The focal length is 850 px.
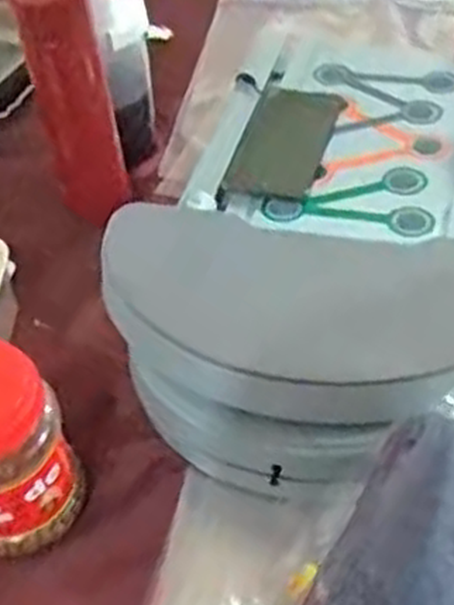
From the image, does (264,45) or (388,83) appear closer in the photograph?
(388,83)

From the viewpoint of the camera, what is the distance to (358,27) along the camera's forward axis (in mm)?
1092

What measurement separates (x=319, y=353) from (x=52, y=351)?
0.24m

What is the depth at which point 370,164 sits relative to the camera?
750 mm

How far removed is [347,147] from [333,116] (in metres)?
0.04

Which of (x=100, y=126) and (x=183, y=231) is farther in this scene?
(x=100, y=126)

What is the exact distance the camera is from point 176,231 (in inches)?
23.66

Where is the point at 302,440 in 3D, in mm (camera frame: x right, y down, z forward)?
(50, 92, 560)

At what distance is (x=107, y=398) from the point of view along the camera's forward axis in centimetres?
65.6

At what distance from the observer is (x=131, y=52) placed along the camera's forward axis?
794 millimetres

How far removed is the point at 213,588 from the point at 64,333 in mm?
281

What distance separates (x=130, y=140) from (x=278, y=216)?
20.5cm

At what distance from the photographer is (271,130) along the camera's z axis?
790 mm

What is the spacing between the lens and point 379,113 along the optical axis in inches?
31.45

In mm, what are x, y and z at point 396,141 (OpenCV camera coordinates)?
(150, -141, 770)

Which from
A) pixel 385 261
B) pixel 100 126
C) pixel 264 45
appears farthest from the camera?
pixel 264 45

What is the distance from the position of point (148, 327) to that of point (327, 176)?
0.781 feet

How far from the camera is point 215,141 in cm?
81.2

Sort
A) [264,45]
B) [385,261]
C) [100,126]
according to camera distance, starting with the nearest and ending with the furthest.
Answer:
1. [385,261]
2. [100,126]
3. [264,45]

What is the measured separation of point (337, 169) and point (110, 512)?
1.155 ft

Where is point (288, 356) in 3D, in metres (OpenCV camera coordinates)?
(0.043, 0.038, 0.591)

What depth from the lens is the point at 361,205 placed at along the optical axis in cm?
72.2
